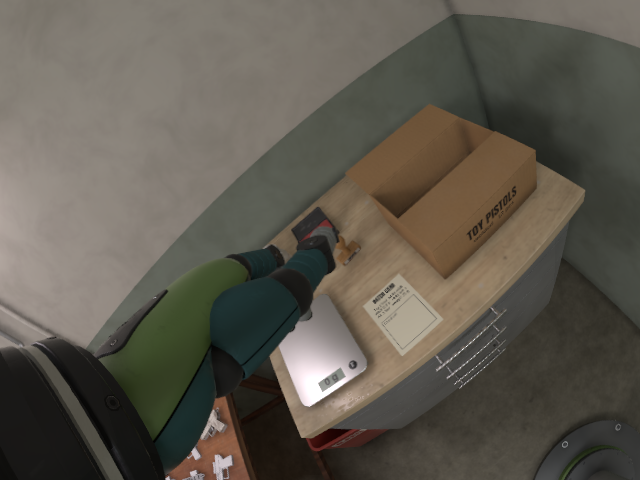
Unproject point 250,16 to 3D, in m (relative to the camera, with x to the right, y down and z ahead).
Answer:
(-0.163, -0.525, 0.555)

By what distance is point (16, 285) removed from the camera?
62.1 cm

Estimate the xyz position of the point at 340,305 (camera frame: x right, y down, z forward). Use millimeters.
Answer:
(46, 148, 666)

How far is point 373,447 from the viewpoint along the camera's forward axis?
1159 millimetres

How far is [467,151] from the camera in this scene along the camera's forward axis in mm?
687

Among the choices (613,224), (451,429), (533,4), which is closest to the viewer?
(533,4)

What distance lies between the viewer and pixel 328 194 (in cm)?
91.0

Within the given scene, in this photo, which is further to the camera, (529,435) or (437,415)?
(437,415)

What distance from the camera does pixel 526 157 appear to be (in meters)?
0.46

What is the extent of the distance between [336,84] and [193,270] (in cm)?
76.3

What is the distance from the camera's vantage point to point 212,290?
0.10 m

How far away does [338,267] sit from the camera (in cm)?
73.1

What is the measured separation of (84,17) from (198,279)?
0.76 meters

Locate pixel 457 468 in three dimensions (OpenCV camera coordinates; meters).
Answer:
(0.578, 0.961, 0.909)

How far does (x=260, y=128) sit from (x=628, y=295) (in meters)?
1.50

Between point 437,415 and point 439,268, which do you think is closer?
point 439,268

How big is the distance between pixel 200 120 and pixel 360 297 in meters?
0.57

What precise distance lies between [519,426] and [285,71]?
4.953ft

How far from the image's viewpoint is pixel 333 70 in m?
0.71

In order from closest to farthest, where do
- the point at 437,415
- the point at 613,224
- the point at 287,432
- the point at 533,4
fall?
1. the point at 533,4
2. the point at 613,224
3. the point at 437,415
4. the point at 287,432

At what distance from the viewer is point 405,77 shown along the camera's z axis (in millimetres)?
794

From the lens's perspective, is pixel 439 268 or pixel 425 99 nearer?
pixel 439 268

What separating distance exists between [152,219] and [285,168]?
405 millimetres
